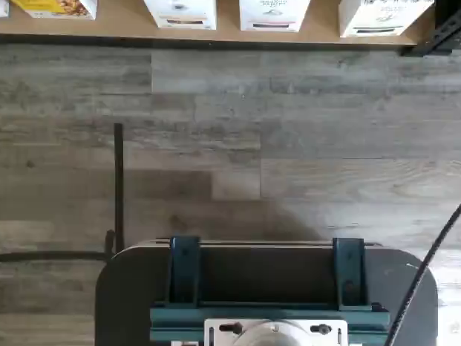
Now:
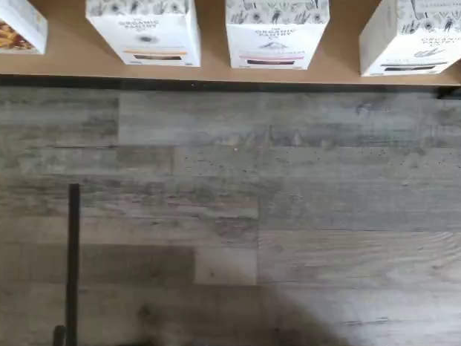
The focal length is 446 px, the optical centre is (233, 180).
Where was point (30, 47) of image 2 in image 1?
[86, 13]
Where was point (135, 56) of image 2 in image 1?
[167, 21]
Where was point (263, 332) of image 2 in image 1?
[264, 234]
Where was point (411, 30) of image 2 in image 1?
[371, 1]
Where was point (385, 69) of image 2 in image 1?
[357, 31]
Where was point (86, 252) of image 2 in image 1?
[129, 175]
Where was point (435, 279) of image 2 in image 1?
[395, 195]
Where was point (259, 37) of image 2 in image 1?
[263, 6]
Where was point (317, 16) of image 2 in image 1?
out of view
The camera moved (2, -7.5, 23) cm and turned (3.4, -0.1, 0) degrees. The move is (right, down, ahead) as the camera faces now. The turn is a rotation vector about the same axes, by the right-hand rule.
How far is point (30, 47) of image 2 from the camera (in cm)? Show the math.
Match in image 1: (86, 13)
Lens distortion: small
Without the rotation = (86, 13) rotated by (-3.4, 0.1, 0) degrees = (90, 43)
Parallax in x = 90 - 30 = 60 px
Pixels from centre = 90 - 233 = -143 px
Depth = (focal length × move right - pixels from centre × move ahead) / parallax = (446 × 2 - (-143) × 23) / 60 = (892 - (-3289)) / 60 = 4181 / 60 = 69.7 cm
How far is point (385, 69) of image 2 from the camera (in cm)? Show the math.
Match in image 1: (357, 31)
Lens distortion: small
Without the rotation = (357, 31) rotated by (-3.4, 0.1, 0) degrees = (356, 60)
Parallax in x = 356 - 385 = -29 px
Pixels from centre = 356 - 233 = 123 px
Depth = (focal length × move right - pixels from centre × move ahead) / parallax = (446 × 2 - 123 × 23) / (-29) = (892 - 2829) / (-29) = -1937 / (-29) = 66.8 cm
